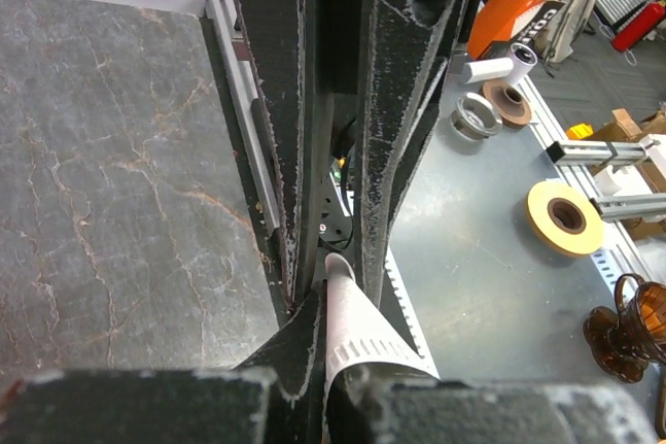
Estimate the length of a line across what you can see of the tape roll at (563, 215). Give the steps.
Real span ≈ 11.9 cm
Edge pixels: (534, 184), (592, 252)
Span in pixels = sqrt((592 - 534)^2 + (252 - 184)^2) = 89 px
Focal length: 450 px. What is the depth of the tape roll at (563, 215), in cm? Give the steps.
Depth = focal length * real span / span in pixels = 450 * 11.9 / 89 = 60.2 cm
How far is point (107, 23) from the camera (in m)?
0.513
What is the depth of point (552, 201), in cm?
62.9
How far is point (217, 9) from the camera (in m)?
0.599
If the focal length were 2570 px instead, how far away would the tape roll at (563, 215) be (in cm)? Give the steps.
Depth = focal length * real span / span in pixels = 2570 * 11.9 / 89 = 343.6 cm
